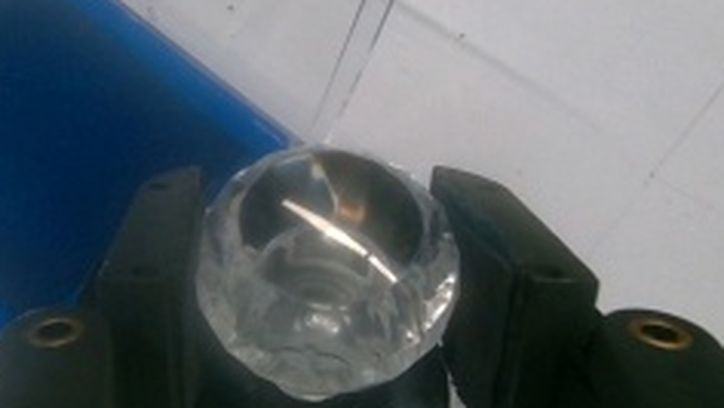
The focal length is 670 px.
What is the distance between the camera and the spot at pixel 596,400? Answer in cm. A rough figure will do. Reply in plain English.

The camera sees the spot at pixel 596,400 at a depth of 7 centimetres.

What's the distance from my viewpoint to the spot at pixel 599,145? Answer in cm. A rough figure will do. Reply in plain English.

The spot at pixel 599,145 sits 19 centimetres from the camera.

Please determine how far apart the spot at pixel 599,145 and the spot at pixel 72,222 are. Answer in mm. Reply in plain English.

The estimated distance from the spot at pixel 72,222 to the spot at pixel 599,145 is 141 millimetres.

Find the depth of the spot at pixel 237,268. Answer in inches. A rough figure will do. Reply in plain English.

The depth of the spot at pixel 237,268 is 3 inches.

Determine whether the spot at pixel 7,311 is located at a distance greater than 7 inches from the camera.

no

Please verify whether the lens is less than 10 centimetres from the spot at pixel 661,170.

no

